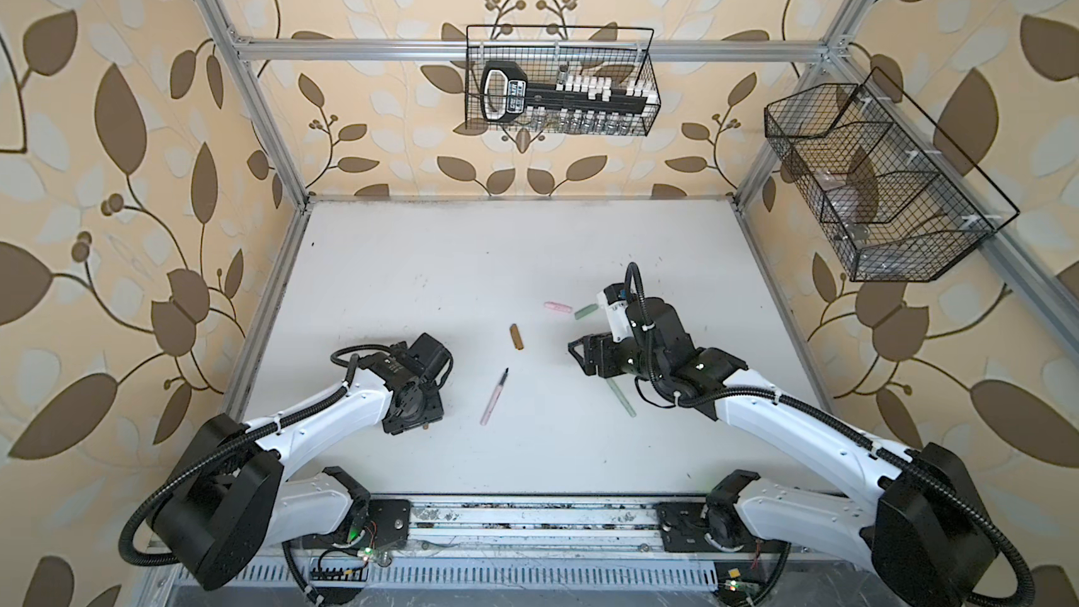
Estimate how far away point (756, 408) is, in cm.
53.1
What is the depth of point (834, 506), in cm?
52.8
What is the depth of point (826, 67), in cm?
92.2
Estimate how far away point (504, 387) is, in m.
0.903
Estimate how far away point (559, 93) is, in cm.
84.2
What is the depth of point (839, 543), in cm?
50.1
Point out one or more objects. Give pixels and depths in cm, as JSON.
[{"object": "brown pen cap", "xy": [518, 340], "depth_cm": 96.4}, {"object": "aluminium base rail", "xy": [455, 543], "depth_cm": 73.8}, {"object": "black socket holder tool", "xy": [569, 104], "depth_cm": 85.5}, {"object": "side wire basket black", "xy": [842, 146], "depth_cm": 87.0}, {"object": "rear wire basket black", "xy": [523, 79], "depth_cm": 82.7}, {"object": "pink fountain pen", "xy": [494, 400], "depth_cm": 88.3}]
